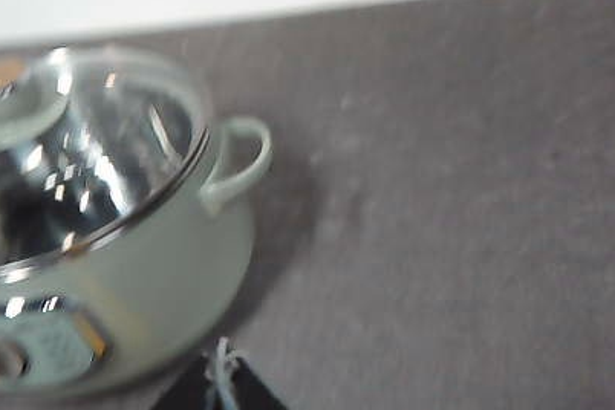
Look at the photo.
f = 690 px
required lateral move for the pot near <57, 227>:
Left
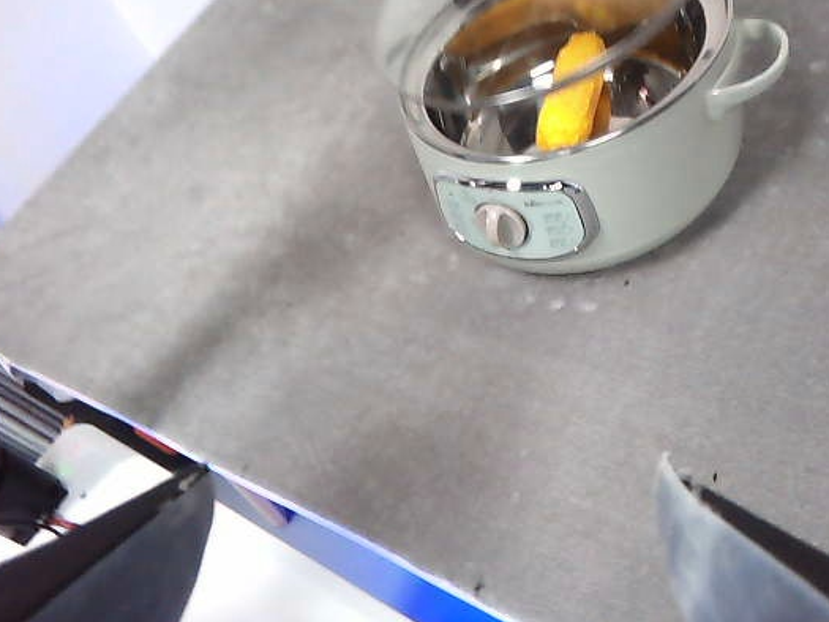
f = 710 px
required lateral move for the corn near <577, 111>:
Right
